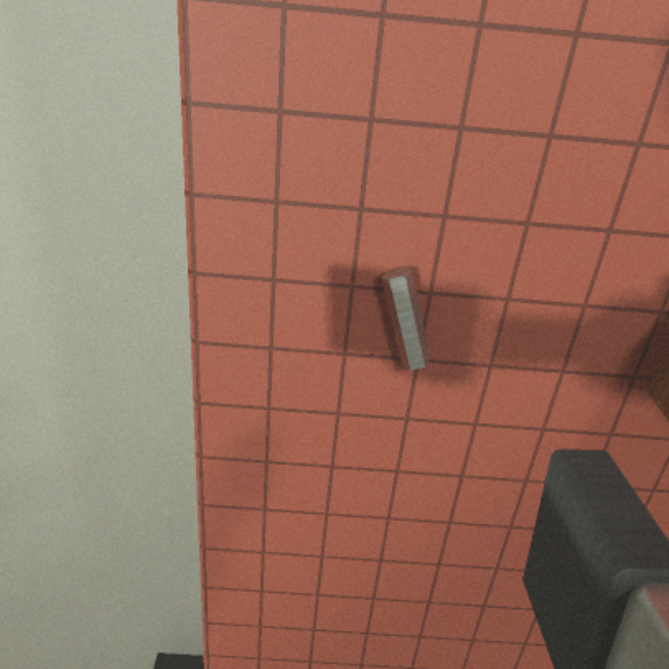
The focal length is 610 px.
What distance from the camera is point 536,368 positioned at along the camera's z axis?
0.671 ft

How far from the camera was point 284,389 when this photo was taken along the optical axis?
20.9cm

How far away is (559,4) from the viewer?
0.15 meters

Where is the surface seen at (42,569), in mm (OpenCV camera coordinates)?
(-806, 648, 1635)

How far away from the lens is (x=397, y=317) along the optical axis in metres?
0.19

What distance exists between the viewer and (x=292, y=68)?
0.16 meters

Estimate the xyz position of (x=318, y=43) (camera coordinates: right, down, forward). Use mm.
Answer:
(-4, -74, 158)

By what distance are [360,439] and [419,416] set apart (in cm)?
2.3

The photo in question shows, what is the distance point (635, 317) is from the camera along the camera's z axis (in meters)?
0.20

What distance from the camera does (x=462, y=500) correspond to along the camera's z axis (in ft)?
0.77

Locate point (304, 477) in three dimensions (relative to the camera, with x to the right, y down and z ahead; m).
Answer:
(-0.012, 0.054, 0.228)

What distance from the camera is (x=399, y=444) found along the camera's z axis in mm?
220

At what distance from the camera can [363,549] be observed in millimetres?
247
